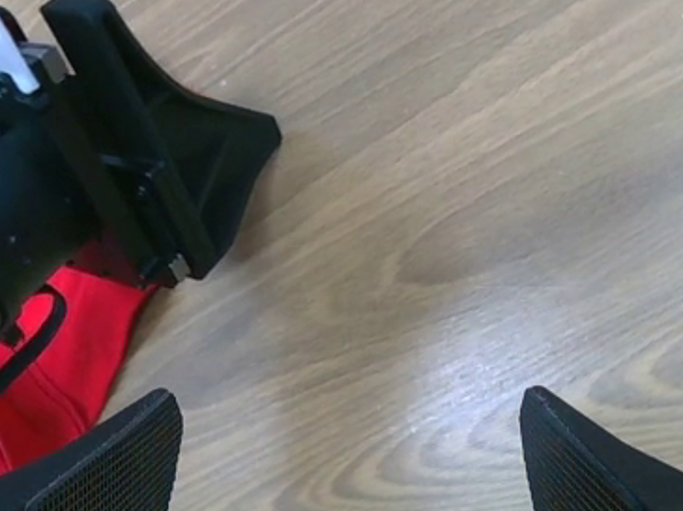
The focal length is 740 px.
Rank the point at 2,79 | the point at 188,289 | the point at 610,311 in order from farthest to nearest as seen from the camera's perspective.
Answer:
the point at 188,289 > the point at 610,311 > the point at 2,79

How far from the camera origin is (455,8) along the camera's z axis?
29.0cm

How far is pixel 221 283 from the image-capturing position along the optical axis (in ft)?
1.082

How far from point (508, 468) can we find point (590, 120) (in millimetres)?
125

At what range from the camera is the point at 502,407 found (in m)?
0.255

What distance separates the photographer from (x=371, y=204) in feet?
0.971

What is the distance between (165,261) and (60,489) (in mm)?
167

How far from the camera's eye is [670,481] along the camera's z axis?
9.1 cm

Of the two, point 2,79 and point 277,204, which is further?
point 277,204

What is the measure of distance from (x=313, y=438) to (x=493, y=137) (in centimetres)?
13.7

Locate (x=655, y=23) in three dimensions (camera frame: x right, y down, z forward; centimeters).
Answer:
(10.7, -7.8, 24.9)

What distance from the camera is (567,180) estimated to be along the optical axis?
0.841 feet

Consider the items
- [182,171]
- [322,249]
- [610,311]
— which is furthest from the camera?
[322,249]

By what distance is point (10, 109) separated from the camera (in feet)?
0.710

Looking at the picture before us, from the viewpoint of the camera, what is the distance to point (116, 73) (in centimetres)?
22.1

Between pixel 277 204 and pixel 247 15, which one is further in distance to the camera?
pixel 247 15

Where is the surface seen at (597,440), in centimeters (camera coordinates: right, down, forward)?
(3.9, 2.8, 10.9)

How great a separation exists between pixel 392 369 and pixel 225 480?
0.305 feet

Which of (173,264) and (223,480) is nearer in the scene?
(173,264)

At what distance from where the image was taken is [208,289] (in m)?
0.333

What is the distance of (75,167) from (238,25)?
15.1cm

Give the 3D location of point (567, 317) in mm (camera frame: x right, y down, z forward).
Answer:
(78, 21, 249)
